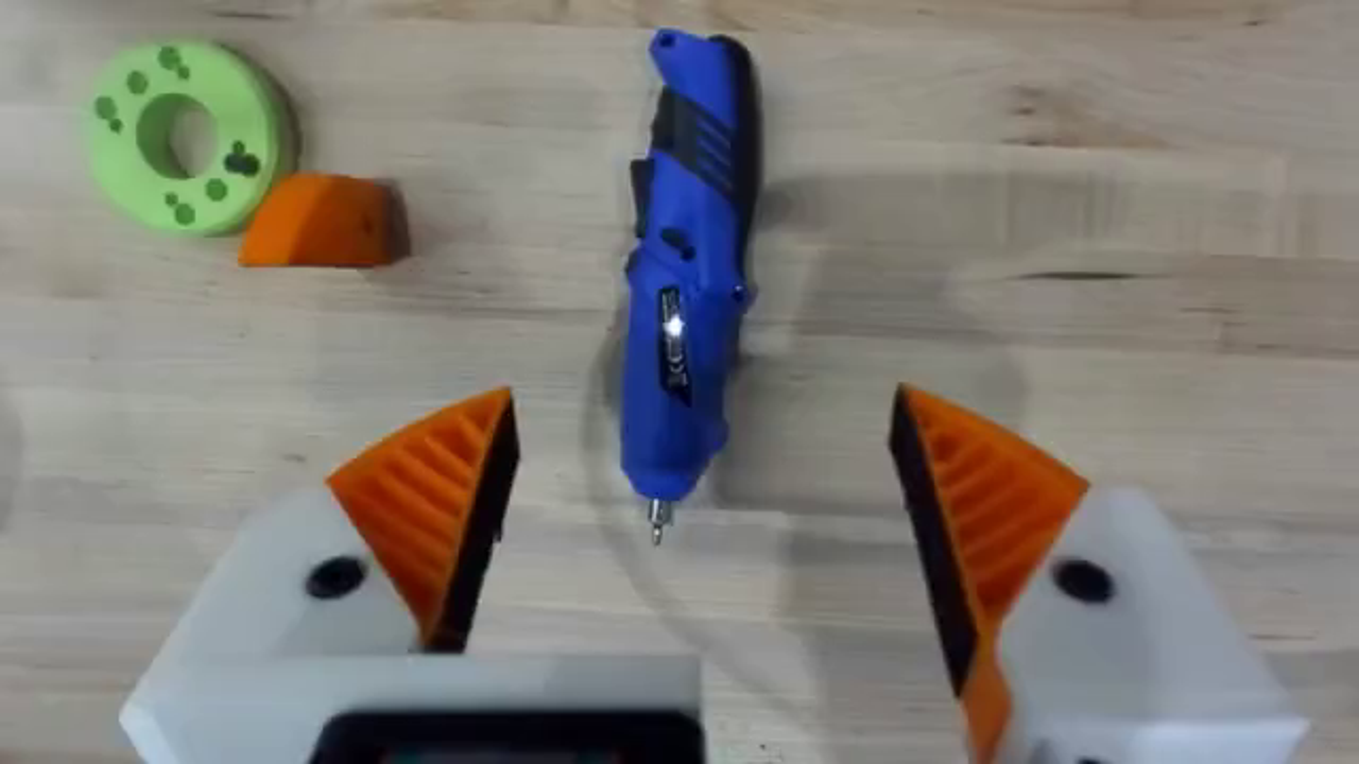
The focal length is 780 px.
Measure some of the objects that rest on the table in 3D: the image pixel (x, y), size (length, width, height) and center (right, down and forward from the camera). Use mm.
1. orange plastic block: [306, 219]; [36, 27, 87]; [-147, -68, 329] mm
2. blue electric screwdriver: [697, 185]; [219, 53, 45]; [3, -37, 348] mm

